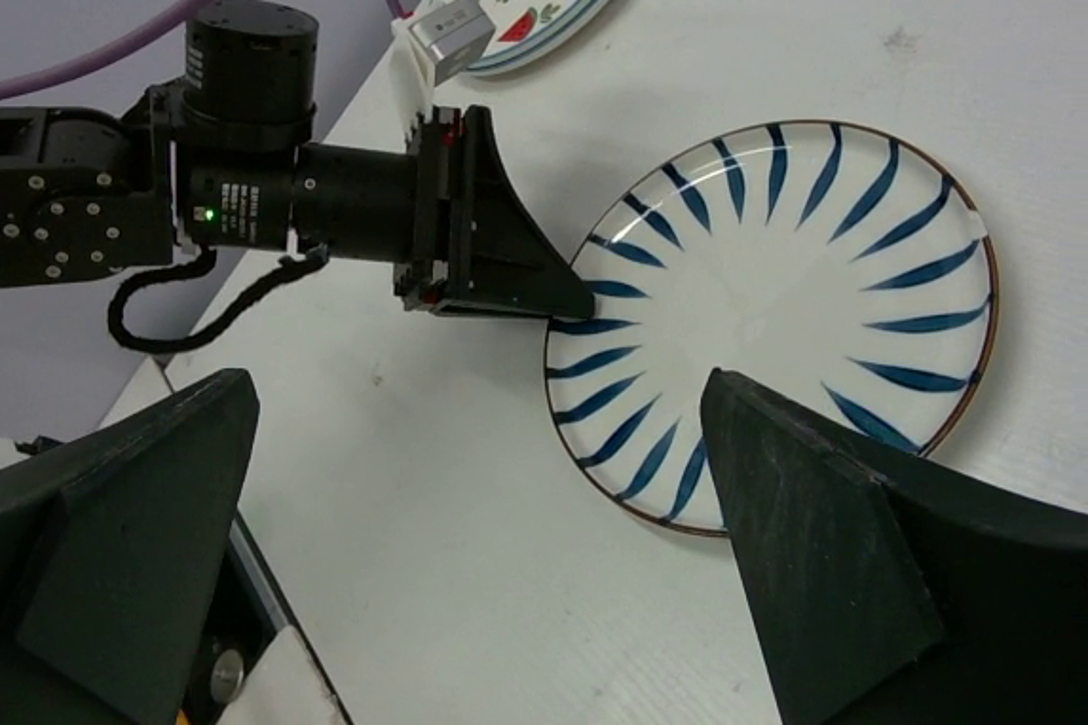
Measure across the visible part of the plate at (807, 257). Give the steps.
True size ≈ 20.5 cm
Opposite edges: (551, 404), (984, 229)
Size in the image = √((984 − 551)² + (404 − 229)²) = 467 px
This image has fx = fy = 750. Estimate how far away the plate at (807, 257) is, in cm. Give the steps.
Distance from the camera = focal length × true size ÷ size in the image = 750 × 20.5 ÷ 467 = 32.9 cm
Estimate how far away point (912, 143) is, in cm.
33.2
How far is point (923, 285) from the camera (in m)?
0.295
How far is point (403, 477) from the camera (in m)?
0.436
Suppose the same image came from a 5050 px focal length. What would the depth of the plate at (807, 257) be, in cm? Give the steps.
Distance from the camera = focal length × true size ÷ size in the image = 5050 × 20.5 ÷ 467 = 221.7 cm
